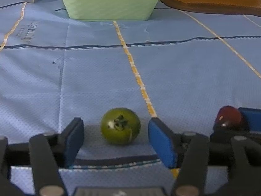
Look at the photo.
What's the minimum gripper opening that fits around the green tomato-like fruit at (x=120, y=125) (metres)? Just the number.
0.027
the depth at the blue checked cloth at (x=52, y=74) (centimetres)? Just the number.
22.8
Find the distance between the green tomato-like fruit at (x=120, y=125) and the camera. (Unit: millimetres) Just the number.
148
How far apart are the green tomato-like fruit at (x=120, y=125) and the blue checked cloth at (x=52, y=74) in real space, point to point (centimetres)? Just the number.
11.0
